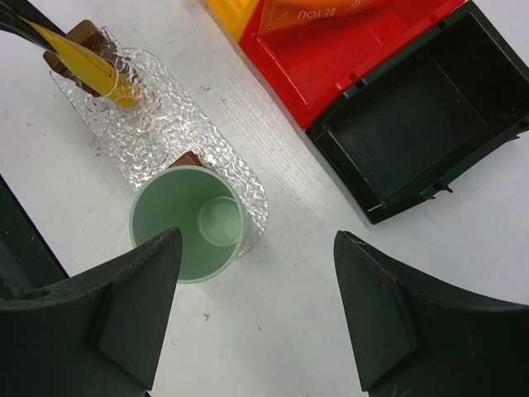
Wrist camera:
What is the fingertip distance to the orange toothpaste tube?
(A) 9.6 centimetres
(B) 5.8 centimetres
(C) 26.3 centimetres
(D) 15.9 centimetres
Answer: (C) 26.3 centimetres
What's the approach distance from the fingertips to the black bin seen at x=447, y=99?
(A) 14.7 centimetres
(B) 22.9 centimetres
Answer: (B) 22.9 centimetres
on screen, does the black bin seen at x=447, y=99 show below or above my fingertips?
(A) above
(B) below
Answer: (A) above
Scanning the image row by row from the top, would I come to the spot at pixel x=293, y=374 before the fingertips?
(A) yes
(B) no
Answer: (B) no
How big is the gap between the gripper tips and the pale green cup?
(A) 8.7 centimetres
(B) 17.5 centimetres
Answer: (B) 17.5 centimetres
